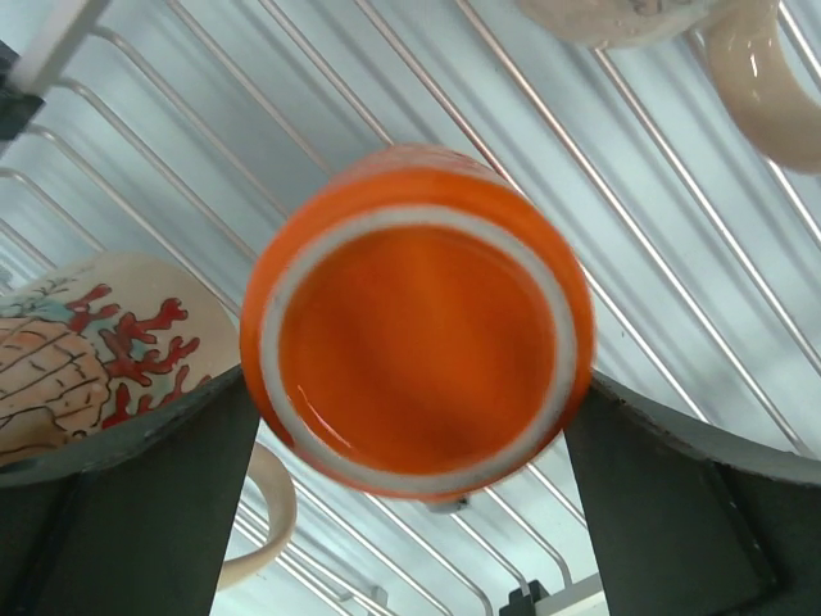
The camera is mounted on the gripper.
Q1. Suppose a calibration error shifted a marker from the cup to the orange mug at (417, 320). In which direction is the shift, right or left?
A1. Left.

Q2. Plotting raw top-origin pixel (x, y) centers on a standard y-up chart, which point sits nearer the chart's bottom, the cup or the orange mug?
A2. The cup.

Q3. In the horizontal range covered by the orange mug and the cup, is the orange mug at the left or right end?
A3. Left.

